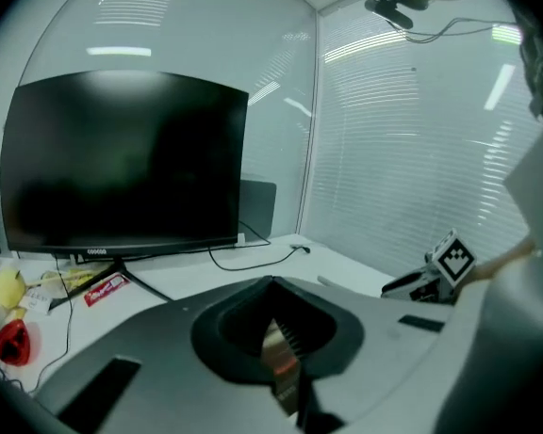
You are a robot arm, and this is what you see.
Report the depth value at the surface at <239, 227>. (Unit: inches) about 20.3 inches
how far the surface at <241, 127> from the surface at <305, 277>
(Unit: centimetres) about 44.0 centimetres
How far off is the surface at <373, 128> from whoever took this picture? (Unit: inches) about 17.3 inches
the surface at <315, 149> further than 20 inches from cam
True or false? true
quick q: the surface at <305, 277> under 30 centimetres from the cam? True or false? false
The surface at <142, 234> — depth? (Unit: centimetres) about 22.0 centimetres
